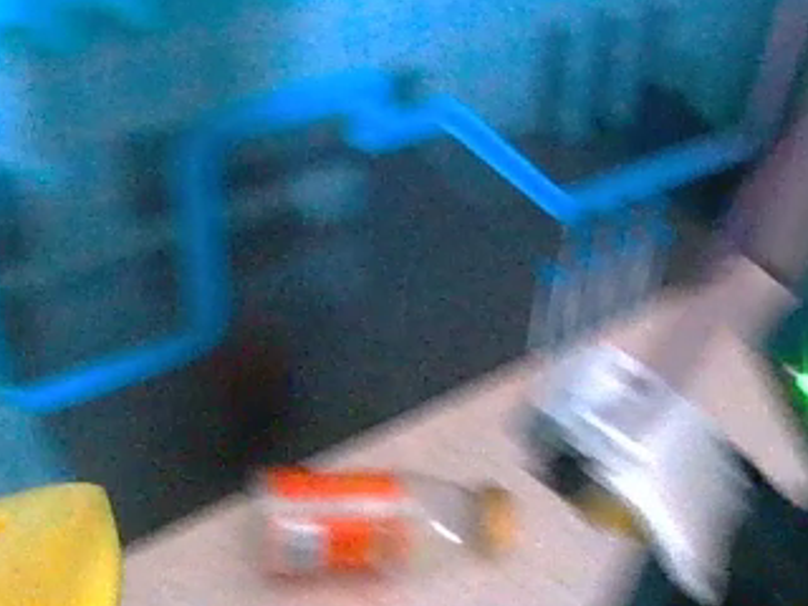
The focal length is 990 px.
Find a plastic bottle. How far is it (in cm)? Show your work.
Location: (387, 523)
Endpoints: (261, 522), (513, 522)
Size in pixels = 513 - 261 = 252 px
Actual size: about 15.7 cm
Distance = focal length * actual size / size in pixels = 990 * 15.7 / 252 = 61.7 cm
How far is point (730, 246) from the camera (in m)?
0.874
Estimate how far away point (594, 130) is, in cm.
67.1
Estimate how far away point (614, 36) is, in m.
0.633
